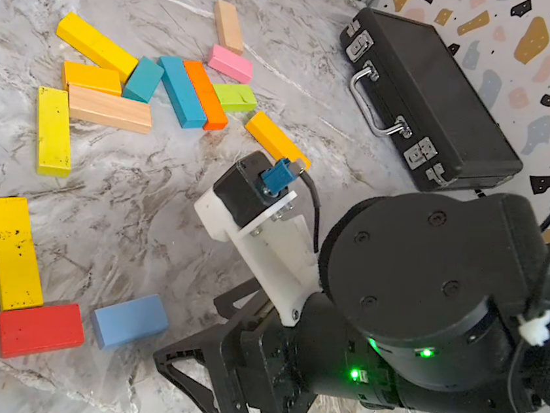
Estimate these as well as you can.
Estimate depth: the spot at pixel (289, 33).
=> about 737 millimeters
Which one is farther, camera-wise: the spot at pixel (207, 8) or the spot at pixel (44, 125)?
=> the spot at pixel (207, 8)
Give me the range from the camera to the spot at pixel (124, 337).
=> about 328 millimeters
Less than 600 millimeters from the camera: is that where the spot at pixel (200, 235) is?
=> yes
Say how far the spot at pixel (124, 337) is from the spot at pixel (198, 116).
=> about 263 millimeters
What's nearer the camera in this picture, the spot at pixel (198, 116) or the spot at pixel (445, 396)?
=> the spot at pixel (445, 396)
